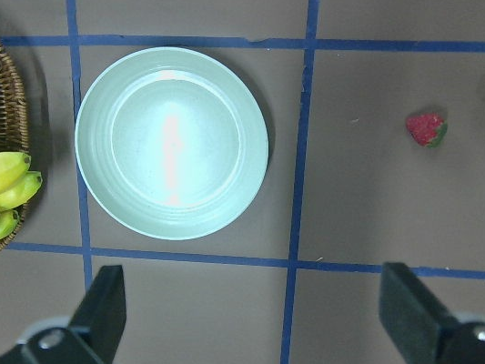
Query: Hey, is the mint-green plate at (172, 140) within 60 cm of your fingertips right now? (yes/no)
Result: Yes
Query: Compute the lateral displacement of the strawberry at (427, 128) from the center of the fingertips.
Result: Right by 18 cm
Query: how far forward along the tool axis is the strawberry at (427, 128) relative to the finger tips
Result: Around 26 cm
